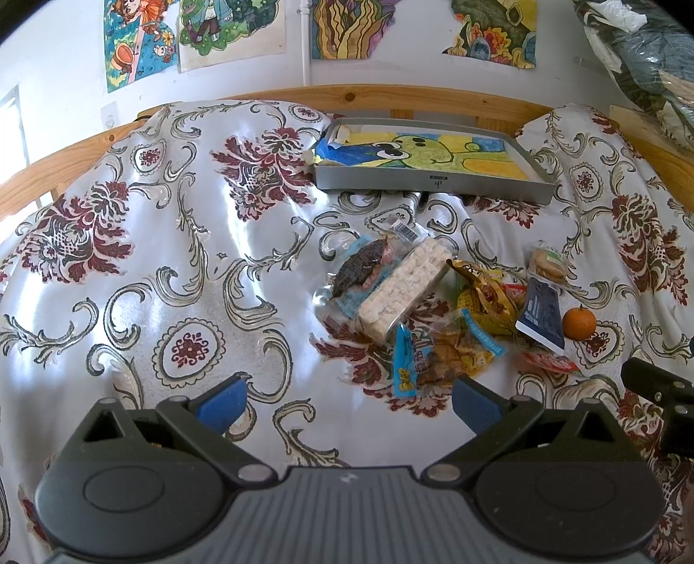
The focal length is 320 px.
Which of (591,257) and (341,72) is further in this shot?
(341,72)

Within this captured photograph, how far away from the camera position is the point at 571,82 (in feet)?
1.70

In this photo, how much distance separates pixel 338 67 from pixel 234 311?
59.4 centimetres

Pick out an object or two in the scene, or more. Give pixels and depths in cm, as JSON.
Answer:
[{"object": "navy packet", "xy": [542, 315], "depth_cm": 23.7}, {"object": "wooden rail", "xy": [391, 93], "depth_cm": 54.6}, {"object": "grey tray", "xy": [434, 185], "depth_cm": 40.3}, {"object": "blue wrapper", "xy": [362, 267], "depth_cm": 32.0}, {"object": "puffed-rice bar", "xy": [401, 289], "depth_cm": 29.3}, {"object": "wrapped biscuit", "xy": [549, 263], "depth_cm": 31.7}]

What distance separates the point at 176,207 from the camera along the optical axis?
34.7cm

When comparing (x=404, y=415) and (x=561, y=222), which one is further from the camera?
(x=561, y=222)

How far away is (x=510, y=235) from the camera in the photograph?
1.202 feet

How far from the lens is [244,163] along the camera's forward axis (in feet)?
1.32

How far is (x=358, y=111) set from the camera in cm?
57.1

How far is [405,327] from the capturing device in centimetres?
27.6

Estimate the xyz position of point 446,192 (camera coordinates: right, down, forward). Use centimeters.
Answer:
(13.2, -14.9, 41.0)

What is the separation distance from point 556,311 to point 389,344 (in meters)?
0.16

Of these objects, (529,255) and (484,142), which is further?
(484,142)

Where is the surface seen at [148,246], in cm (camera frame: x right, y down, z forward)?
(-23.0, -6.3, 30.9)

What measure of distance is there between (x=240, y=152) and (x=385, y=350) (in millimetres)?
341

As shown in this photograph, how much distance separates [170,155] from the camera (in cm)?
36.6

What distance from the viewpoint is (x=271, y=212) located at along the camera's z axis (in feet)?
1.23

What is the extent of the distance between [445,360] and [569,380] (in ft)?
0.38
